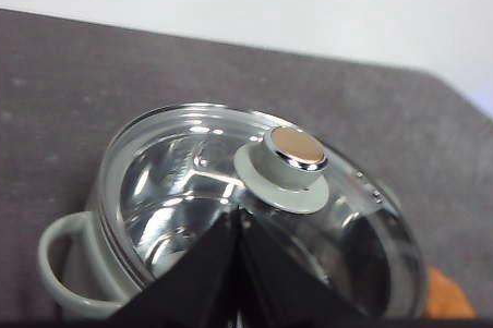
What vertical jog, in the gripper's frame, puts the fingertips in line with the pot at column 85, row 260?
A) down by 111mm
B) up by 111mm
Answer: A
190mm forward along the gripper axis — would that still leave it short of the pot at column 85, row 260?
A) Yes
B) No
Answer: B
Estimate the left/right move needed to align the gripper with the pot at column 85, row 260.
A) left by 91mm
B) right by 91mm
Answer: A
